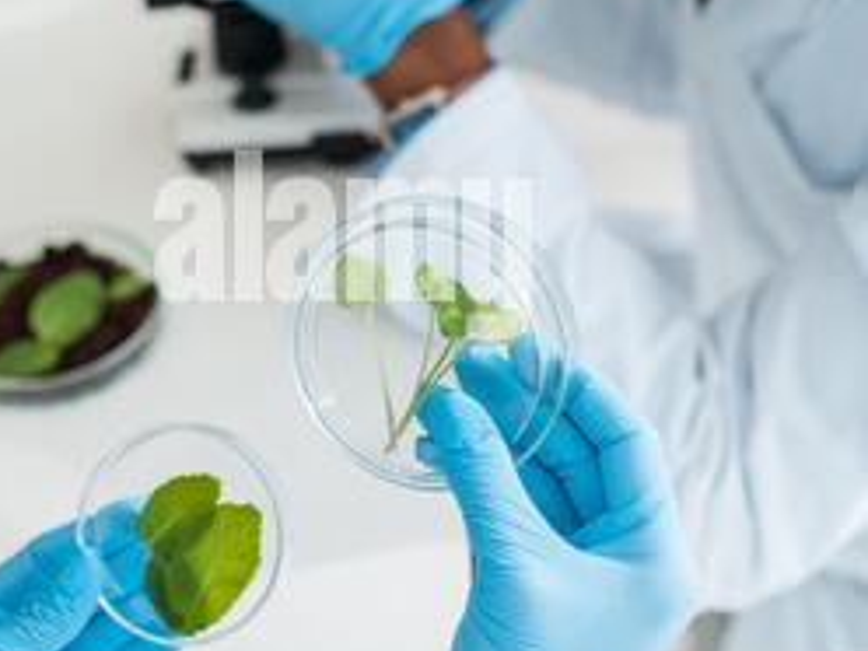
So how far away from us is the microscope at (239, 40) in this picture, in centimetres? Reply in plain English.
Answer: The microscope at (239, 40) has a depth from the camera of 122.5 centimetres.
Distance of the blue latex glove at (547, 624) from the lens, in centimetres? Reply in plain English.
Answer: The z-distance from the camera to the blue latex glove at (547, 624) is 86.5 centimetres.
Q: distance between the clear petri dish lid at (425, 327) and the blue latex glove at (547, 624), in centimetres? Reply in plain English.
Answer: The blue latex glove at (547, 624) lies at a distance from the clear petri dish lid at (425, 327) of about 13.6 centimetres.
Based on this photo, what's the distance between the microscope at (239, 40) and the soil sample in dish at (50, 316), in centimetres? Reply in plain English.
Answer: The direct distance between the microscope at (239, 40) and the soil sample in dish at (50, 316) works out to 20.3 centimetres.
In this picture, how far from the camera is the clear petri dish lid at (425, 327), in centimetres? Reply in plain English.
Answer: From the lens, the clear petri dish lid at (425, 327) is about 94.1 centimetres away.
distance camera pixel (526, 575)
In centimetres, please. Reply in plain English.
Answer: The photo places pixel (526, 575) at a depth of 86.2 centimetres.
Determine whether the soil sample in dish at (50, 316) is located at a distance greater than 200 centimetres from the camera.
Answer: No.
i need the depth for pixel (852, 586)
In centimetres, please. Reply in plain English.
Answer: The camera sees pixel (852, 586) at a depth of 110.9 centimetres.
